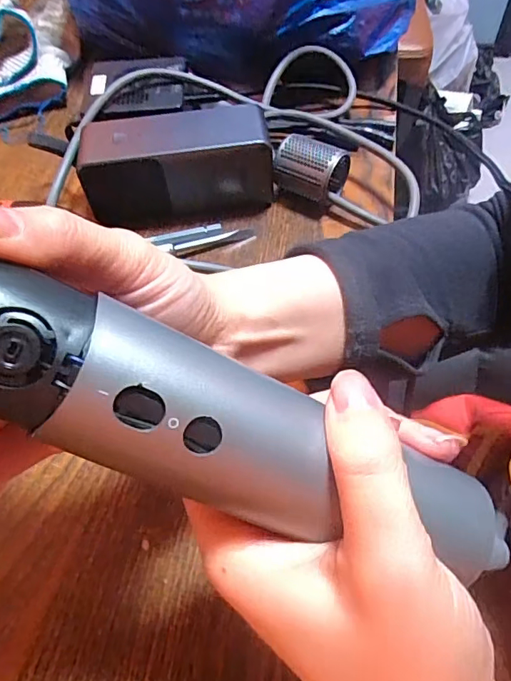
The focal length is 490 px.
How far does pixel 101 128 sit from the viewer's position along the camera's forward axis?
1.106 feet

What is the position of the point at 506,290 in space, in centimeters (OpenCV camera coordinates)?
(13.8, -2.7, 27.1)

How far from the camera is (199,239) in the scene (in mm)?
342

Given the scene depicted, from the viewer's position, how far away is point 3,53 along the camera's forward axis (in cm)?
44.5

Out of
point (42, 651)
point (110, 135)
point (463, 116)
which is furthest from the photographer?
point (463, 116)

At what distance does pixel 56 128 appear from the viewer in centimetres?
43.8

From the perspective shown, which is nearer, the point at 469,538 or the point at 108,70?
the point at 469,538

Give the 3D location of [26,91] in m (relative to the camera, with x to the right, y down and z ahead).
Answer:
(-0.199, -0.217, 0.429)

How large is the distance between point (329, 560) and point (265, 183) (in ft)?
0.927

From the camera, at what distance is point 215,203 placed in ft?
1.177

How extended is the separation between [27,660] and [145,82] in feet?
1.207

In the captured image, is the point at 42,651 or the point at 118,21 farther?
the point at 118,21

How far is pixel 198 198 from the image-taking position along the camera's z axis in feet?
1.159

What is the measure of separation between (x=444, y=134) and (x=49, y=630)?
127.1 cm

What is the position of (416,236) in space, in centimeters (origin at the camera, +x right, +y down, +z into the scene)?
(8.2, -5.3, 25.2)

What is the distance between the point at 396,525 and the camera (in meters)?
0.114

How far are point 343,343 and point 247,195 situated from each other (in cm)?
17.8

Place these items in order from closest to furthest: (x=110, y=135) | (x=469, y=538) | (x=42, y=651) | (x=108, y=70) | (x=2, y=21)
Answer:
(x=469, y=538) → (x=42, y=651) → (x=110, y=135) → (x=108, y=70) → (x=2, y=21)

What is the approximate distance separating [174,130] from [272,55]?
133mm

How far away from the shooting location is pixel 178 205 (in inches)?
13.98

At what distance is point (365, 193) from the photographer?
1.215 feet

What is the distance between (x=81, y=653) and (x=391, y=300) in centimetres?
20.6

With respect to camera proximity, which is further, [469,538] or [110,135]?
[110,135]
